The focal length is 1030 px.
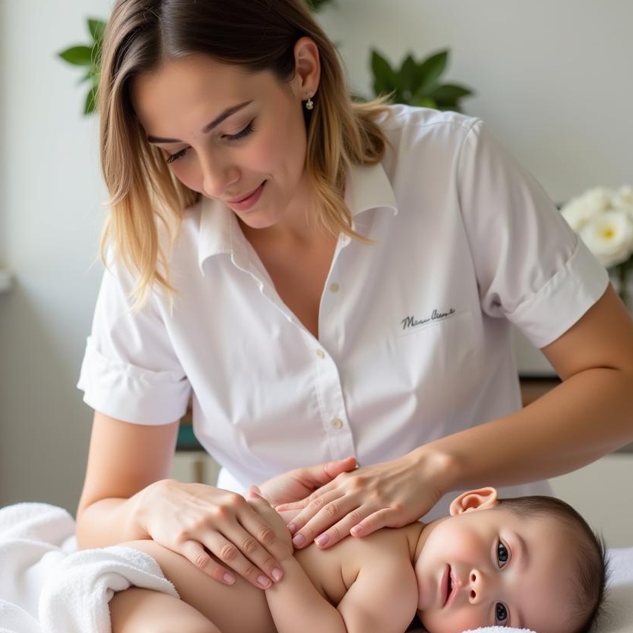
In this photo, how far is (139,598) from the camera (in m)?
1.22

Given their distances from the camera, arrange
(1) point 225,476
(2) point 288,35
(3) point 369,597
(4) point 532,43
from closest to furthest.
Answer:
1. (3) point 369,597
2. (2) point 288,35
3. (1) point 225,476
4. (4) point 532,43

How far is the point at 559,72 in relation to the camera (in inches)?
132

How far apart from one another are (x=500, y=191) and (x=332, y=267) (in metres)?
0.29

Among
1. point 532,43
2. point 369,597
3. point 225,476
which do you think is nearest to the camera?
point 369,597

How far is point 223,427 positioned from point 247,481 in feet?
0.48

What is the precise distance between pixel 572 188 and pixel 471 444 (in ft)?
6.89

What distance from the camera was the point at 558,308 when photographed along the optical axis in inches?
63.5

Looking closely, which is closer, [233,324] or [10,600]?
[10,600]

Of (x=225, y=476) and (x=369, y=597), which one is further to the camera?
(x=225, y=476)

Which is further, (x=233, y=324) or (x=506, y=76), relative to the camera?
(x=506, y=76)

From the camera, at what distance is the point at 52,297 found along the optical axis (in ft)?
11.9

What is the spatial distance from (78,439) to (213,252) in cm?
216

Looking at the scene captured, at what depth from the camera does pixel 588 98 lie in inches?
132

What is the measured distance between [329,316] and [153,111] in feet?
1.45

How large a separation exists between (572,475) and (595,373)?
4.96 ft

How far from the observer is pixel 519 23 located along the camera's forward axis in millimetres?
3354

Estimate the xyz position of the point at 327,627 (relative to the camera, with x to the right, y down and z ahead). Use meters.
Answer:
(0.01, 0.38, 1.25)

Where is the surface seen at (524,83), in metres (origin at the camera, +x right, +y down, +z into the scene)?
(0.68, -0.76, 3.38)

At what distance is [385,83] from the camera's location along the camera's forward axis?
3.22m

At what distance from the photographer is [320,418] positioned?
168cm

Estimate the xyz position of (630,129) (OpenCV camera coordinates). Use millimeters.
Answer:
(1017, -607, 3346)

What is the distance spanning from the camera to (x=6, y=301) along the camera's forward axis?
143 inches
